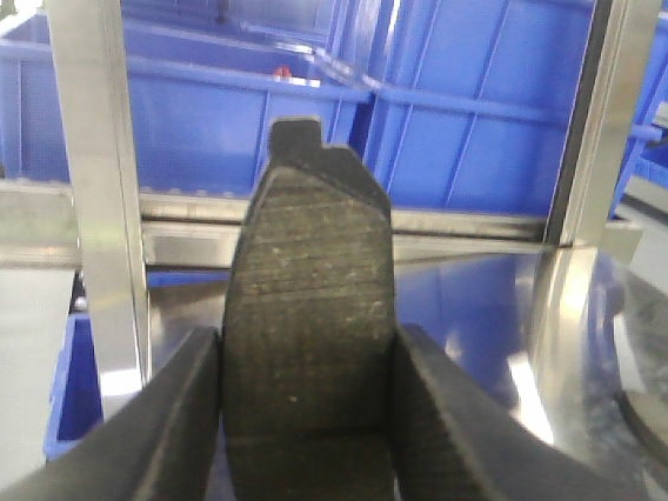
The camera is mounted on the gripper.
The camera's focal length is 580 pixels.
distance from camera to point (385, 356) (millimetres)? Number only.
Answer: 116
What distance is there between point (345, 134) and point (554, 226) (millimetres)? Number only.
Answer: 329
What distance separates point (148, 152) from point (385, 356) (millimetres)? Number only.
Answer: 695
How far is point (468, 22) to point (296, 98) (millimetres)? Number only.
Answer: 245
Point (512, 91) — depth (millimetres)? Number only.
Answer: 822
